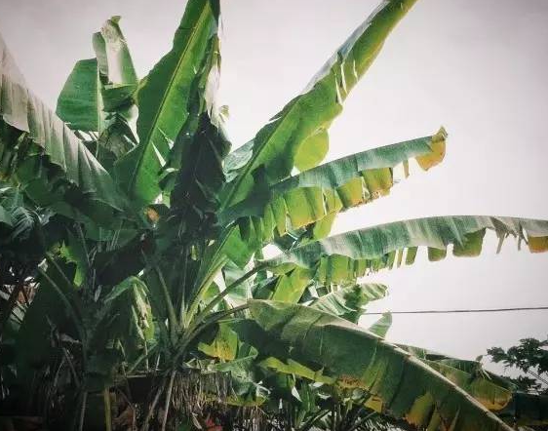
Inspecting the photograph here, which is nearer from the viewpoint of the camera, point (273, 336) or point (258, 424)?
point (273, 336)

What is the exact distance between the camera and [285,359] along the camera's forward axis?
4004 millimetres

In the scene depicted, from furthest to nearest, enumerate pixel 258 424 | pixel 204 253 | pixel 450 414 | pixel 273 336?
pixel 258 424 → pixel 204 253 → pixel 273 336 → pixel 450 414

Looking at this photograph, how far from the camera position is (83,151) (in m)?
3.57

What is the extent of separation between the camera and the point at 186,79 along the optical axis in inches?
160

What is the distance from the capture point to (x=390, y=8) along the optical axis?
12.2 feet

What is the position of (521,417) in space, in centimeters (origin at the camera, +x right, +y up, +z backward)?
(313, -256, -538)

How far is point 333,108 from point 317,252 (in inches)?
56.3

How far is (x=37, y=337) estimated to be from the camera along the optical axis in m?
4.76

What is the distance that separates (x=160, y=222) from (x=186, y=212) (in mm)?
310

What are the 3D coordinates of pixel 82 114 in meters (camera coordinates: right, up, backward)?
(-2.14, 1.13, -4.53)

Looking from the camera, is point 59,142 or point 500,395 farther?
point 500,395

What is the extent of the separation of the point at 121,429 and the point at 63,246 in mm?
2074

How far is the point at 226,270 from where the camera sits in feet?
18.9

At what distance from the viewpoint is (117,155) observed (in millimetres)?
4750

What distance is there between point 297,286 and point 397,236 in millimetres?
1513

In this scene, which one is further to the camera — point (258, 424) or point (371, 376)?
point (258, 424)

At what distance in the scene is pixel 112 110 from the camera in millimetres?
4666

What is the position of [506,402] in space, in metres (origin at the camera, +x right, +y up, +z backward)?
(2.27, -1.82, -4.14)

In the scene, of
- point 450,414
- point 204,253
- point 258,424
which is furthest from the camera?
point 258,424

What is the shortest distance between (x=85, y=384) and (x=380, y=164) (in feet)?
11.4

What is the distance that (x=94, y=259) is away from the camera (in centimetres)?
421

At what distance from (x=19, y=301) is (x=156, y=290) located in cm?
442
